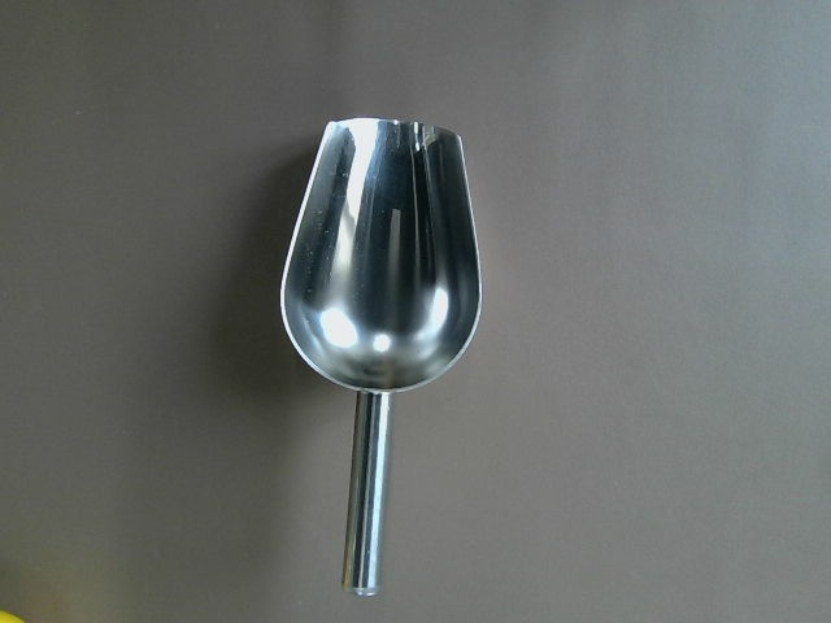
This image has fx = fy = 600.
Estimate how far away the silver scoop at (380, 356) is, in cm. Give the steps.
Actual size ≈ 7.5 cm
Opposite edges: (288, 333), (444, 372)
Size in the image = √((444 - 288)² + (372 - 333)²) = 161 px
Depth = focal length · actual size / size in the image = 600 · 7.5 / 161 = 28.0 cm
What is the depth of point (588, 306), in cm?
33.3
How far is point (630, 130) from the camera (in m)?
0.329
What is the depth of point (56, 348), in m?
0.328
